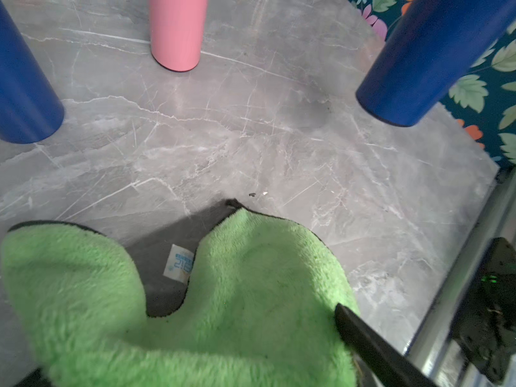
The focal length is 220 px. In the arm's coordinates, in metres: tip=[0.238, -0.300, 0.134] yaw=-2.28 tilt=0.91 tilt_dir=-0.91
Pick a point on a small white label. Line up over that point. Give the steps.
Small white label: at (178, 268)
Spot straight below the gripper: (199, 305)
Offset right in the picture ≈ -0.023 m
Offset up in the picture ≈ 0.032 m
Picture right, in the arm's axes = (cos(yaw), sin(yaw)) = (cos(-2.28), sin(-2.28)) = (-0.651, -0.759)
Picture up, in the arm's axes = (-sin(yaw), cos(yaw)) = (0.759, -0.651)
Move = offset right × picture right + offset up × picture up = -0.023 × (-0.651, -0.759) + 0.032 × (0.759, -0.651) = (0.039, -0.003) m
Goal = tip + move = (0.238, -0.300) + (0.039, -0.003) = (0.277, -0.303) m
Length of the move = √(0.039² + (-0.003)²) = 0.039 m
Lined up to begin with (within 0.02 m)? 0.039 ≥ 0.02, so no
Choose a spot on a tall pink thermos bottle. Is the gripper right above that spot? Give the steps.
Tall pink thermos bottle: at (176, 16)
Spot straight below the gripper: (199, 305)
Offset right in the picture ≈ -0.050 m
Offset up in the picture ≈ 0.265 m
Picture right, in the arm's axes = (cos(yaw), sin(yaw)) = (cos(-2.28), sin(-2.28)) = (-0.651, -0.759)
Picture up, in the arm's axes = (-sin(yaw), cos(yaw)) = (0.759, -0.651)
Move = offset right × picture right + offset up × picture up = -0.050 × (-0.651, -0.759) + 0.265 × (0.759, -0.651) = (0.234, -0.135) m
Goal = tip + move = (0.238, -0.300) + (0.234, -0.135) = (0.472, -0.435) m
Length of the move = √(0.234² + (-0.135)²) = 0.270 m
Lined up (within 0.02 m)? 0.270 ≥ 0.02, so no
